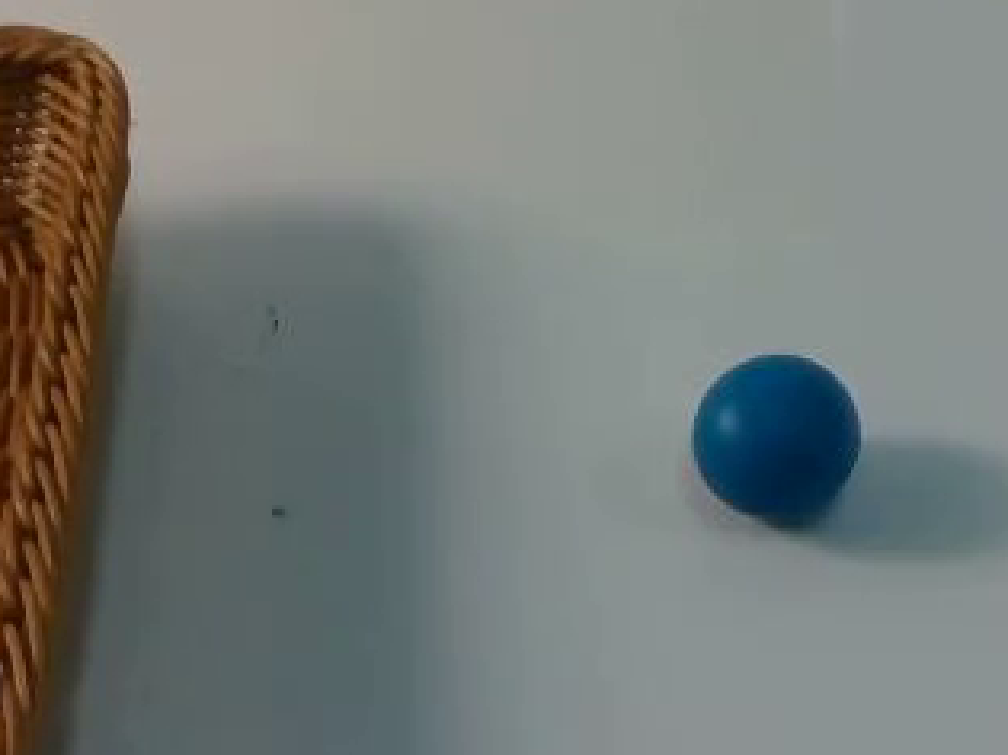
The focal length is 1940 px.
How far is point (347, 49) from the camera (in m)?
0.697
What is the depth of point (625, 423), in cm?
56.5
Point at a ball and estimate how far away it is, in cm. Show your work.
Pixel: (776, 436)
Endpoints: (749, 516), (803, 355)
Apparent span = √((803 − 749)² + (516 − 355)²) = 170 px
True span ≈ 4.5 cm
Depth = focal length × true span / apparent span = 1940 × 4.5 / 170 = 51.4 cm
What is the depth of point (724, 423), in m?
0.513
